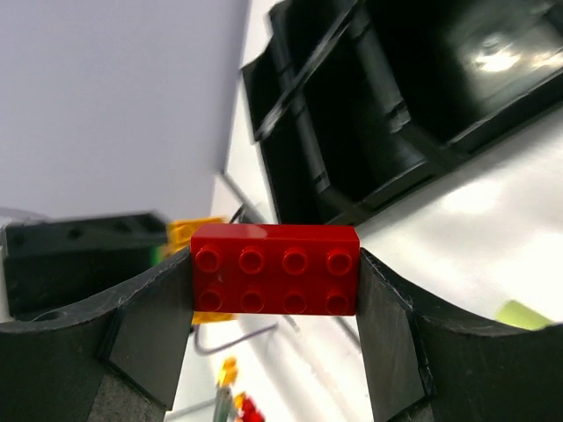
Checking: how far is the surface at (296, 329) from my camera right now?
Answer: Seen from the camera, the surface at (296, 329) lies at a depth of 598 mm.
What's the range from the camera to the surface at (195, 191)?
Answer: The z-distance from the camera to the surface at (195, 191) is 901 mm.
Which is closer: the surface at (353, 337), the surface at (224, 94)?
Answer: Between the surface at (353, 337) and the surface at (224, 94), the lens is nearest to the surface at (353, 337).
